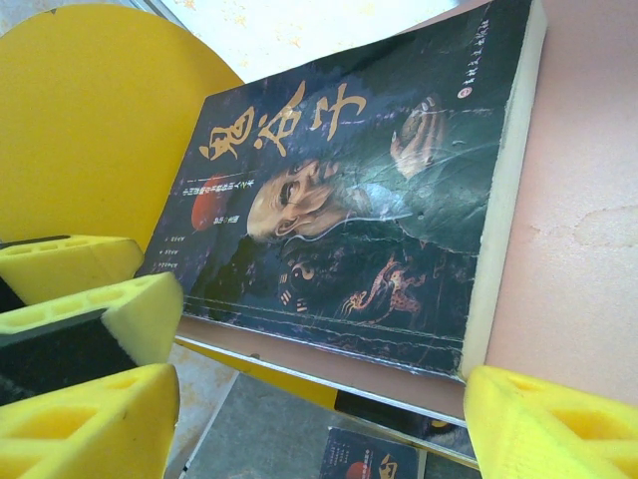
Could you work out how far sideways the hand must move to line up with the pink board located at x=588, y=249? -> 2.7 inches right, more or less.
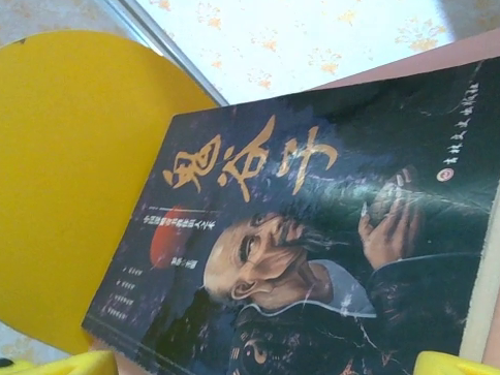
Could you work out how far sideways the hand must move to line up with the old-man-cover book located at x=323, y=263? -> 0.8 inches right, more or less.
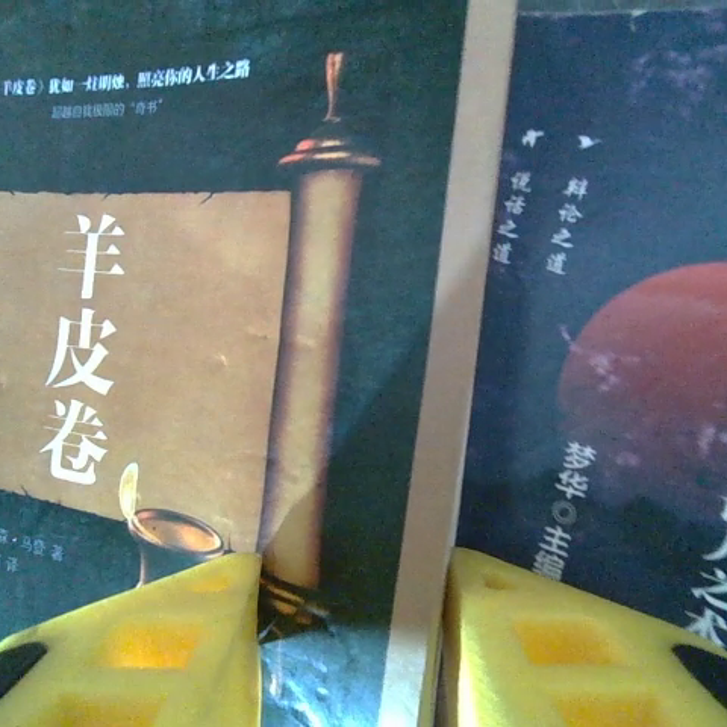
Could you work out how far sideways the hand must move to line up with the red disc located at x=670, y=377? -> 1.7 inches right, more or less.
